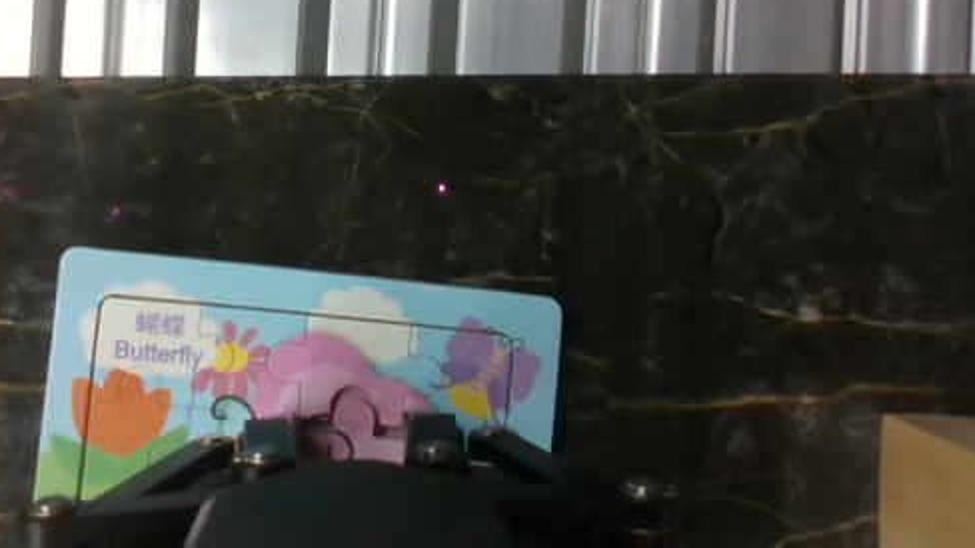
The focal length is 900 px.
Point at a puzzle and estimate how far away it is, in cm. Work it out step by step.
Position in the image: (202, 345)
Opposite edges: (51, 372), (552, 422)
Size in the image = √((552 − 51)² + (422 − 372)²) = 503 px
Actual size ≈ 14.7 cm
Distance = focal length × actual size / size in the image = 900 × 14.7 / 503 = 26.3 cm
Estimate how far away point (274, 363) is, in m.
0.26
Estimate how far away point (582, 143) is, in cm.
27.0
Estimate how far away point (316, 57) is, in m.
0.27
